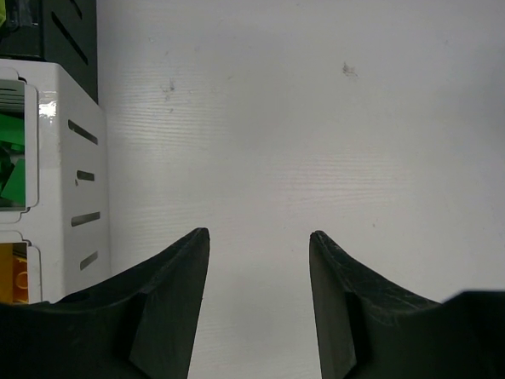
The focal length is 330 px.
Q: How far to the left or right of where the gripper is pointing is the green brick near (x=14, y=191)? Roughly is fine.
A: 181 millimeters to the left
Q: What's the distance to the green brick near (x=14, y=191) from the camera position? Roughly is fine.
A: 240 millimeters
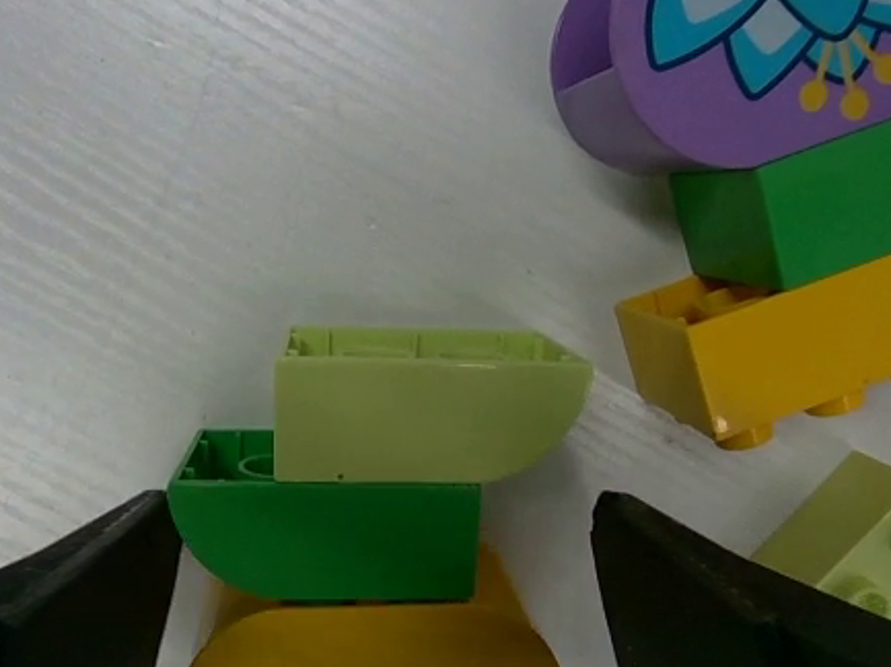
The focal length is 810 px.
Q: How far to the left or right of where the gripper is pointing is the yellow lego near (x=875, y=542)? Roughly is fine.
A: 88 millimeters to the right
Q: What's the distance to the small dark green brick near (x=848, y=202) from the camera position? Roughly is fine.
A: 118 millimeters
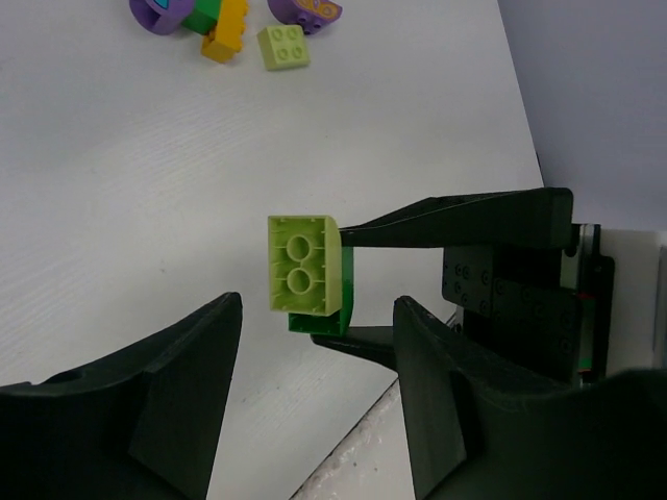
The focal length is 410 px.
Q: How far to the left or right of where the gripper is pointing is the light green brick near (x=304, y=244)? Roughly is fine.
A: 6 millimeters to the left
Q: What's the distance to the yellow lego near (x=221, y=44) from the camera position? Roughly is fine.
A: 309 millimeters
